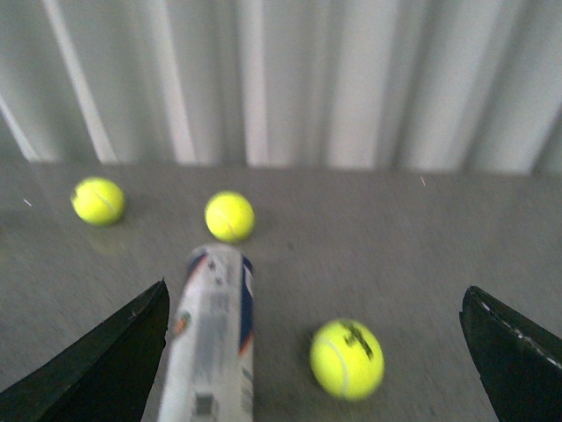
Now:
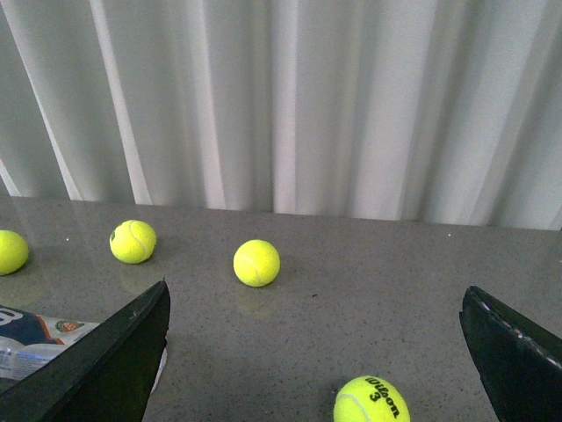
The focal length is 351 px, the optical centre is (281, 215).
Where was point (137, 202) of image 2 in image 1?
[101, 161]
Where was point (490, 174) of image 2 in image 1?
[464, 118]
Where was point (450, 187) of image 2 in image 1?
[424, 133]
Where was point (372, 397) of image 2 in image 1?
[347, 340]
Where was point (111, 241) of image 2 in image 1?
[76, 203]
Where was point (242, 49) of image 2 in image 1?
out of view
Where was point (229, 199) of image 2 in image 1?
[199, 153]
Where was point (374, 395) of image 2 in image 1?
[349, 337]
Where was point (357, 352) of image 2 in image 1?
[333, 299]
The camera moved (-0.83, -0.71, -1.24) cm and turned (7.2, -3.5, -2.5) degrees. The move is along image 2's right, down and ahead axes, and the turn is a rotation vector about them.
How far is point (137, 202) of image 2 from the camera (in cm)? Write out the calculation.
Same point in image 1: (101, 161)
Lens distortion: small
Without the rotation = (101, 161) rotated by (-7.2, 3.5, 2.5) degrees = (131, 199)
Shift in x = 131 − 137 = -6 px, too small to triangulate
Depth ≈ 75.2 cm
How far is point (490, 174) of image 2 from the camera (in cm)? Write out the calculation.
Same point in image 1: (464, 118)
Lens distortion: small
Without the rotation = (464, 118) rotated by (-7.2, 3.5, 2.5) degrees = (490, 170)
Shift in y = 170 − 174 = -4 px, too small to triangulate
Depth ≈ 63.8 cm
